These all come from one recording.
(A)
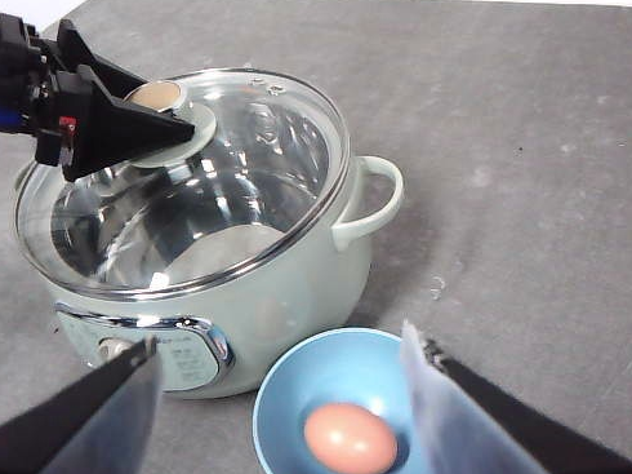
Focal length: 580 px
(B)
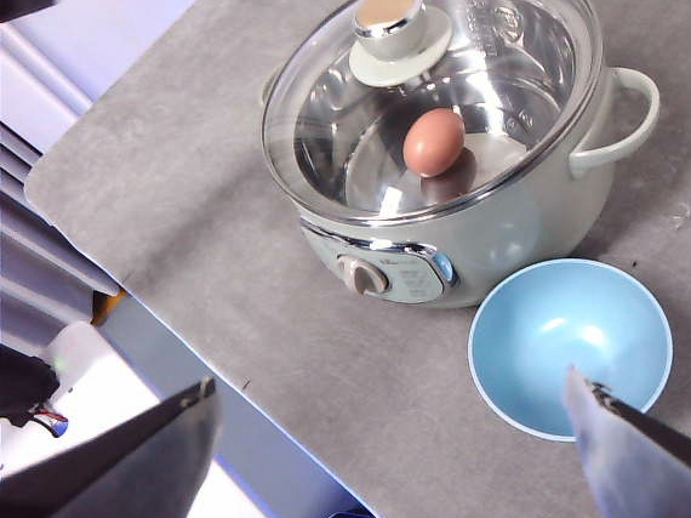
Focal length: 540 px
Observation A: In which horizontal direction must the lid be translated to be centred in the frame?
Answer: right
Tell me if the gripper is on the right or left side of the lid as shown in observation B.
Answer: left
